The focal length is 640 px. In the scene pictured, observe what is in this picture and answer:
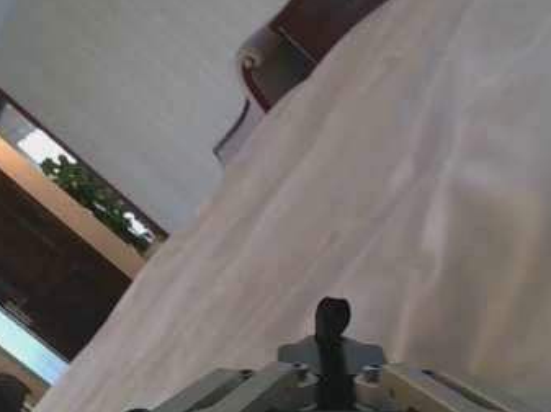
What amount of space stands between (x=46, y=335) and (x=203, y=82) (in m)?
2.321

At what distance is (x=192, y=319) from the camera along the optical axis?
0.568 m

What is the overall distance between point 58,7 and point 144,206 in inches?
59.88

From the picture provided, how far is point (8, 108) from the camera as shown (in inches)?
194.21

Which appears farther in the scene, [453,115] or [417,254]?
[453,115]

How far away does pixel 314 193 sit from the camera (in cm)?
54.5

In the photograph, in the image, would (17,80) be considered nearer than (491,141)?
No

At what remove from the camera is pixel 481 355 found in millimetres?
200

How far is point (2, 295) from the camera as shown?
4868 millimetres

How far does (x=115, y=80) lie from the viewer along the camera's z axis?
4.335 metres

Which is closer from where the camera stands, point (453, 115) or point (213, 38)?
point (453, 115)

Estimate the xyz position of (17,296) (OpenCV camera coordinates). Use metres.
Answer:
(-1.961, 0.693, 4.920)

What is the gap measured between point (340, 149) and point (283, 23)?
2801 mm

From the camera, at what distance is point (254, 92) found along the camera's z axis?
3.183 m

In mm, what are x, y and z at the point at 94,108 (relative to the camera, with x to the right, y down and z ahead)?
(-1267, -680, 4531)

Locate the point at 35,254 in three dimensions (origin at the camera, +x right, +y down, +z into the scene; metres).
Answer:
(-1.908, 0.387, 5.149)

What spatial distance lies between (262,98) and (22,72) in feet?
7.344

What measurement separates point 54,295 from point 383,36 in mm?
4622

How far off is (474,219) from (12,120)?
5.238 m

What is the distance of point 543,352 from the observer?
0.176 m

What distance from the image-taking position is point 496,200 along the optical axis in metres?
0.255

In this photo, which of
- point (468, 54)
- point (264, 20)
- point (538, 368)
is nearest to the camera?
point (538, 368)

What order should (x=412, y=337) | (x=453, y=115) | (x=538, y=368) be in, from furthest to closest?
1. (x=453, y=115)
2. (x=412, y=337)
3. (x=538, y=368)
